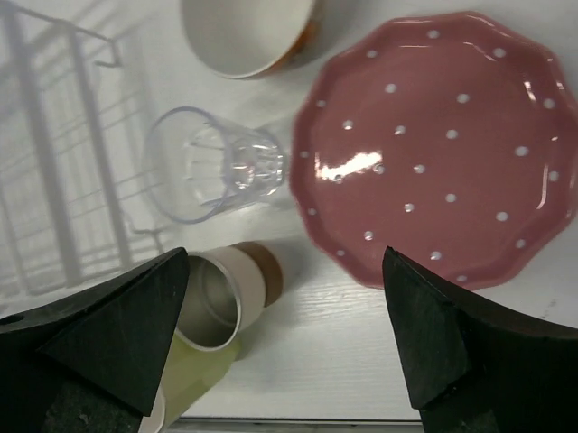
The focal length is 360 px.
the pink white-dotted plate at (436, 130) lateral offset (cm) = right by 10
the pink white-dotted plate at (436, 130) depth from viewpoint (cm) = 25
